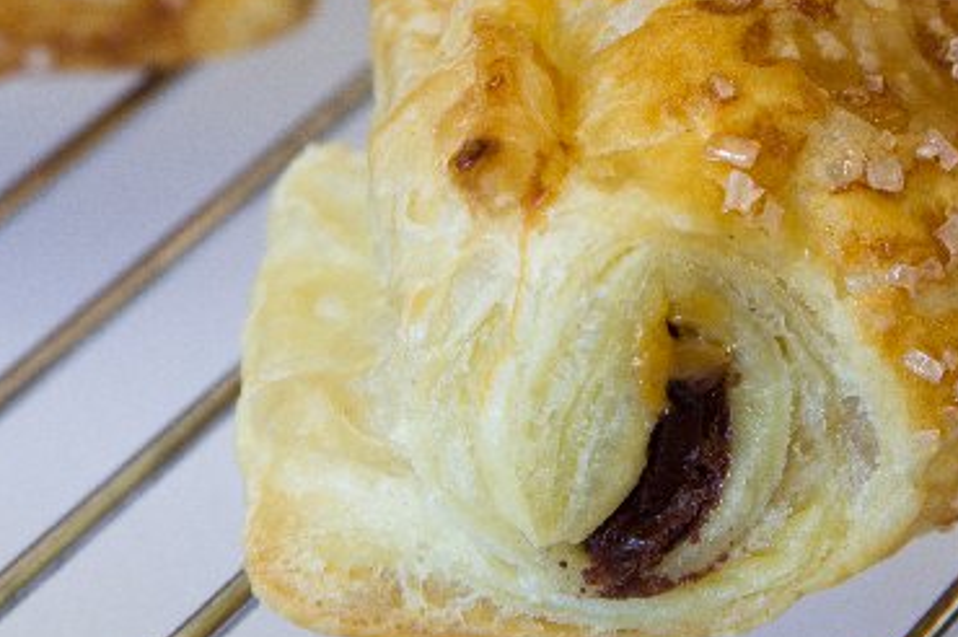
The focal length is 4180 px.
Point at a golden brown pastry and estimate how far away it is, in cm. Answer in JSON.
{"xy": [651, 275], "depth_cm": 27.9}
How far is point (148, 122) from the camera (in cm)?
37.3
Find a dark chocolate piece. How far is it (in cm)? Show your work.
Pixel: (666, 490)
Opposite edges: (612, 596), (726, 371)
Apparent size = sqrt((726 - 612)^2 + (596 - 371)^2) = 252 px
Physical size: about 1.7 cm
Distance from the camera = focal length * physical size / apparent size = 4180 * 1.7 / 252 = 28.2 cm
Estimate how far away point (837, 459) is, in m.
0.285
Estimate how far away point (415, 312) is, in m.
0.284
